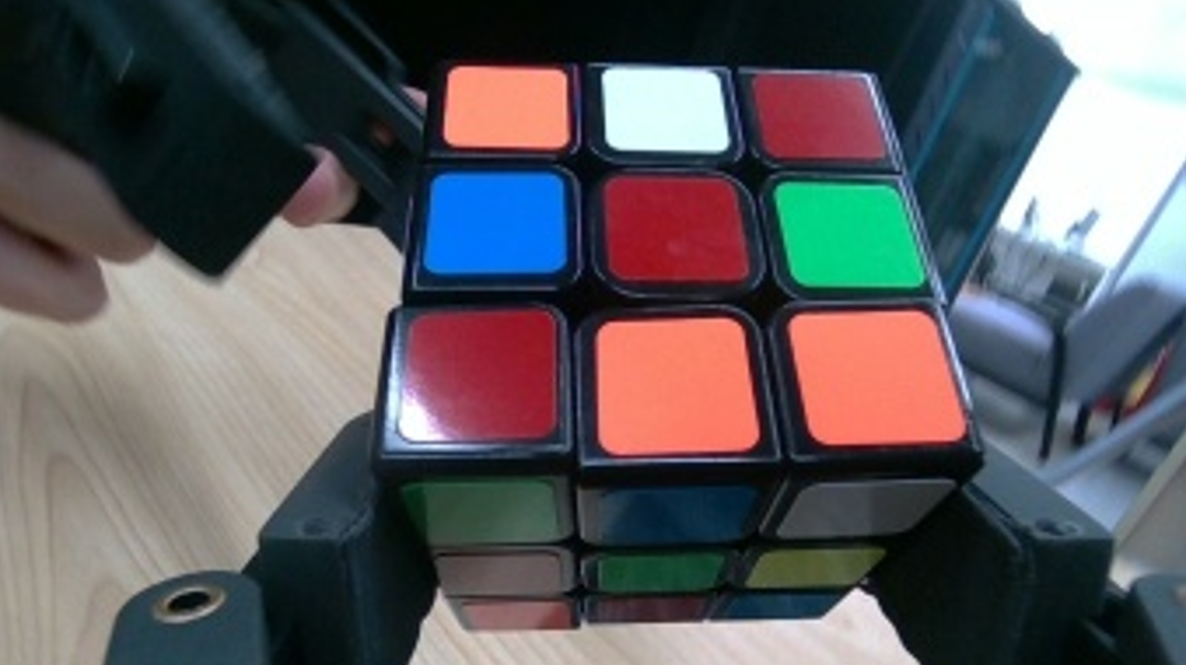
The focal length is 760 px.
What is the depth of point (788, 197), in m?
0.084
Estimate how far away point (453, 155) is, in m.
0.085
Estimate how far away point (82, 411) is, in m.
0.253
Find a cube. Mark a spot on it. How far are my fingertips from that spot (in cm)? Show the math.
Where the fingertips would meet: pixel (645, 453), depth ≈ 11.2 cm
Cube: pixel (669, 267), depth ≈ 7.9 cm
Forward = object depth − fingertip depth = 7.9 − 11.2 = -3.3 cm
Right of the fingertips ≈ 0.0 cm
Down from the fingertips ≈ -2.1 cm
Distance = √(forward² + right² + down²) = √((-3.3)² + 0.0² + (-2.1)²) = 3.9 cm
